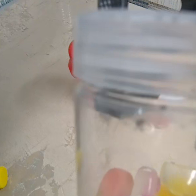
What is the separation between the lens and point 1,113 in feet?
1.274

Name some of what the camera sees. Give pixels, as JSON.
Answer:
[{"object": "lid", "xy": [143, 44]}]

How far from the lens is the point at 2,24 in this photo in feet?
1.769

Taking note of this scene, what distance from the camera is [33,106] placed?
0.395m

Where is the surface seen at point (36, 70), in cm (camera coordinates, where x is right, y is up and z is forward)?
(-10.2, 4.6, 45.2)

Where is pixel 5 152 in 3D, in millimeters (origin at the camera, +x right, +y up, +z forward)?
(-118, -70, 344)

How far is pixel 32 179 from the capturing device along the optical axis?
1.034 ft

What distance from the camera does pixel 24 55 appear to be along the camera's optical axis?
478 millimetres

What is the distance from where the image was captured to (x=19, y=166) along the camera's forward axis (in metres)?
0.328

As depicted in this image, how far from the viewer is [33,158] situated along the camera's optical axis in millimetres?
335

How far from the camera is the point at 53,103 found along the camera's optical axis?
39.7 cm
